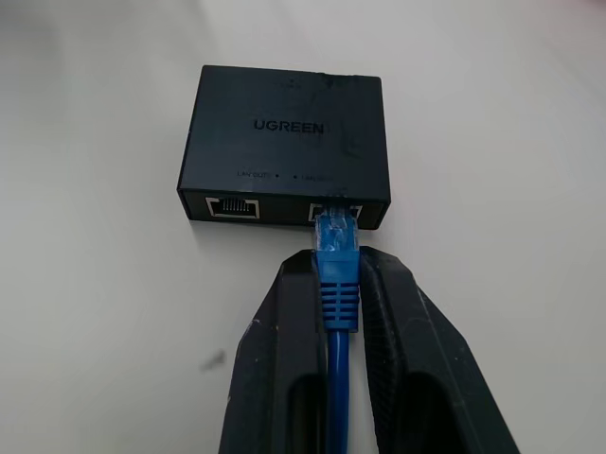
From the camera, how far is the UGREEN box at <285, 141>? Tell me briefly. Estimated at 0.102 meters.
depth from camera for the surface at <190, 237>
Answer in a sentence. It's roughly 0.110 meters from the lens.
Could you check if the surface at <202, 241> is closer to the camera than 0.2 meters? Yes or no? yes
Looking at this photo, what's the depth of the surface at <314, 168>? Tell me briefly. Maybe 0.100 meters.
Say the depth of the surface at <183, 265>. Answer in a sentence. It's 0.107 meters away.
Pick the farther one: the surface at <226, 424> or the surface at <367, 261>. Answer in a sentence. The surface at <367, 261> is farther.
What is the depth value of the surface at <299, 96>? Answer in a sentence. The depth is 0.110 meters.
